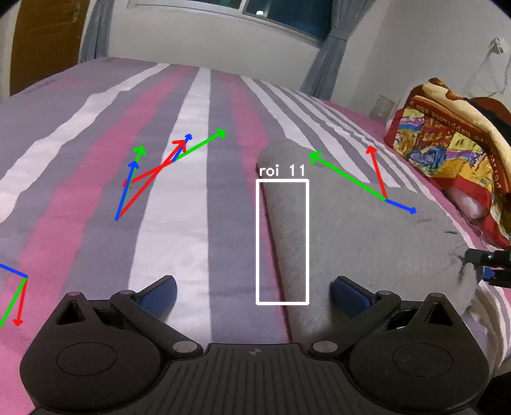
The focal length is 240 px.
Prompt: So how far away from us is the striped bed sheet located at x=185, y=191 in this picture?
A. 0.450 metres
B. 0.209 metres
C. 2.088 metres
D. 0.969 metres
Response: B

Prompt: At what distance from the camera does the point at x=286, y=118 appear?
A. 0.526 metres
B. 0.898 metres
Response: A

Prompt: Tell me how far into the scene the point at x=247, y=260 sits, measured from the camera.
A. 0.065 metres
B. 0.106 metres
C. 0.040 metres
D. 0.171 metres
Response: D

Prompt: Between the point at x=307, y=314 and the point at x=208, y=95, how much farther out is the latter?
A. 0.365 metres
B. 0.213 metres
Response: A

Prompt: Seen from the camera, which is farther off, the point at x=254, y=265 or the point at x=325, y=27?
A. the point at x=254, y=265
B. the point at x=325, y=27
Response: B

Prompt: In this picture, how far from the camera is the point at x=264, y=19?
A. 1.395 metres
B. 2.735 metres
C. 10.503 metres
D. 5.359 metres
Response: A

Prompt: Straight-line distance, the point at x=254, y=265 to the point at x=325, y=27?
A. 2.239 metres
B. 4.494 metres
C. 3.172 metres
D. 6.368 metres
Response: A

